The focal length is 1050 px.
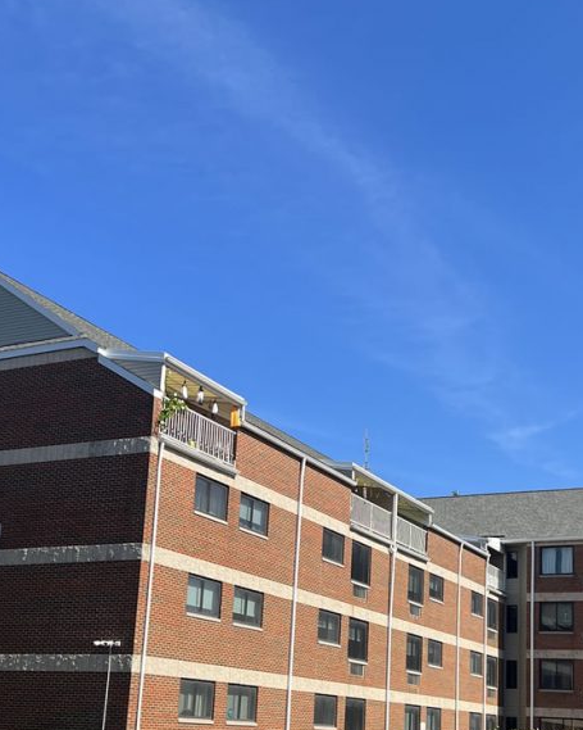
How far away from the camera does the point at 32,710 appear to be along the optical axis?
24.2 m

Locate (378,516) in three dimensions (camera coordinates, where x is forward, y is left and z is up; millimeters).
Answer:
(36397, -3047, -5301)

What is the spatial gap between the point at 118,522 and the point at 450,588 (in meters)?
21.9

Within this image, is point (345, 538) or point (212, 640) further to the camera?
point (345, 538)

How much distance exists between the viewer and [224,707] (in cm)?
2640

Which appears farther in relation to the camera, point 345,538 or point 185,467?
point 345,538

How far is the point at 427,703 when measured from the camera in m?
39.3

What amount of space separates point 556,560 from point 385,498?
16.6m

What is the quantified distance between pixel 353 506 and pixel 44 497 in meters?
11.8

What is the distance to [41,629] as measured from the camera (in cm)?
2497

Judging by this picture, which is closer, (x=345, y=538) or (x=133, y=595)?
(x=133, y=595)

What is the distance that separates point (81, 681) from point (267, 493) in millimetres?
7894

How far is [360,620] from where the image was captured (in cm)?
3460

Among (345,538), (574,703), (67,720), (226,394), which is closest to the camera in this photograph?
(67,720)

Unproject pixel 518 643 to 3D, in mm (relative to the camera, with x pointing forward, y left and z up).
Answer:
(50892, -11321, -13871)

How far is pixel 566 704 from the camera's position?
48.8 metres

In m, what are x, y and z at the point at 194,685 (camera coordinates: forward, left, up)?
(25.34, 2.41, -7.87)

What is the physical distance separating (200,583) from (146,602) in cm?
246

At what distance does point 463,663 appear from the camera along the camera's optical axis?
4366cm

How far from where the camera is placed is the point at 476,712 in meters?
44.4

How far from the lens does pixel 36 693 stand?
79.9 feet

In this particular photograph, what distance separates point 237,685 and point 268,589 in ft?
9.83

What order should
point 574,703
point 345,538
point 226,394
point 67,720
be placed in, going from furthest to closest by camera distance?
point 574,703 → point 345,538 → point 226,394 → point 67,720
